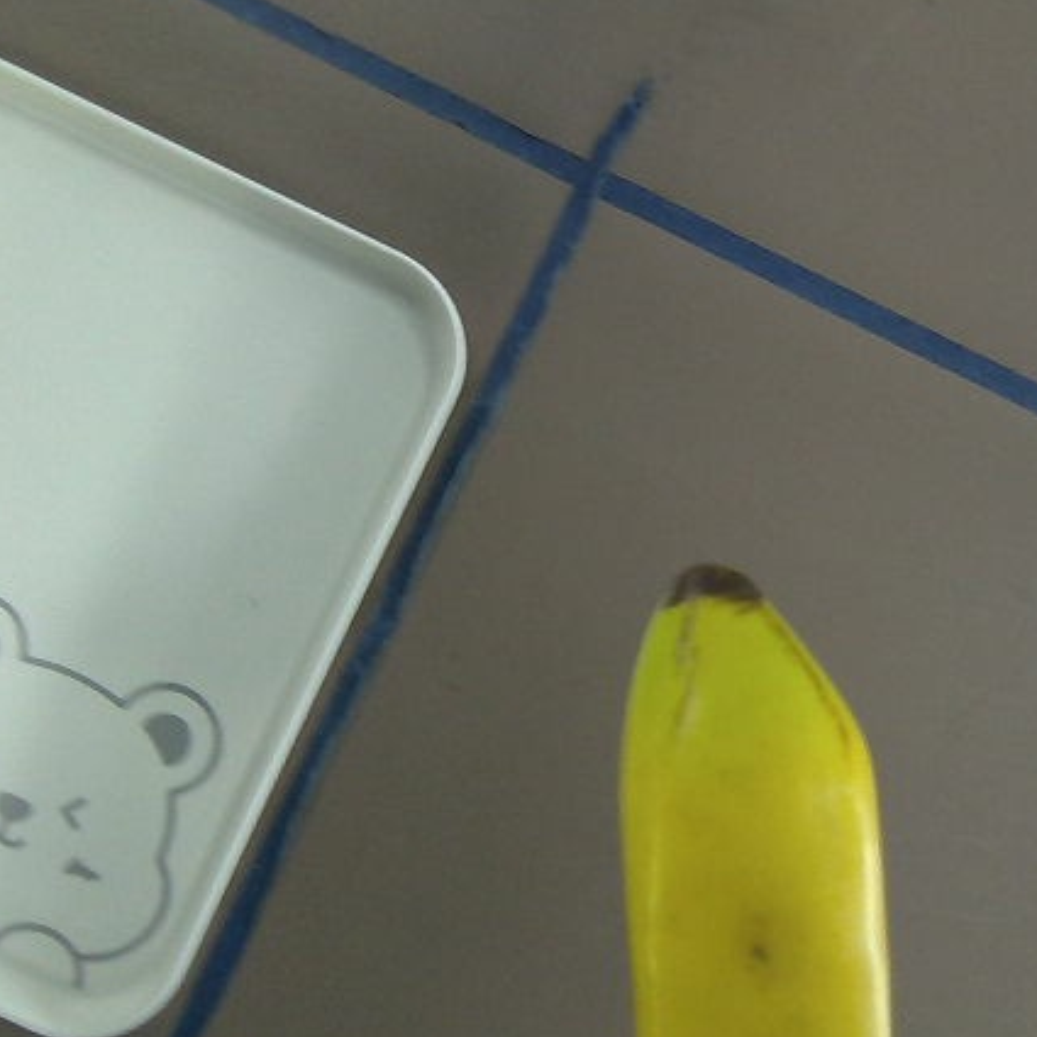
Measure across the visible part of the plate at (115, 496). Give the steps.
Actual size ≈ 26.9 cm
Edges: (180, 150), (180, 986)
Size in pixels = 986 − 150 = 836 px
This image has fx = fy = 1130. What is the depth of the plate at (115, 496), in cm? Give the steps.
Depth = focal length × actual size ÷ size in pixels = 1130 × 26.9 ÷ 836 = 36.4 cm
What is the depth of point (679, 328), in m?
0.38
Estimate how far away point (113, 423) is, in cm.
36.9
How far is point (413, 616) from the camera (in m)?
0.37
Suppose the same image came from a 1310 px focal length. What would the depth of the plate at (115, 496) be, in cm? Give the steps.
Depth = focal length × actual size ÷ size in pixels = 1310 × 26.9 ÷ 836 = 42.2 cm
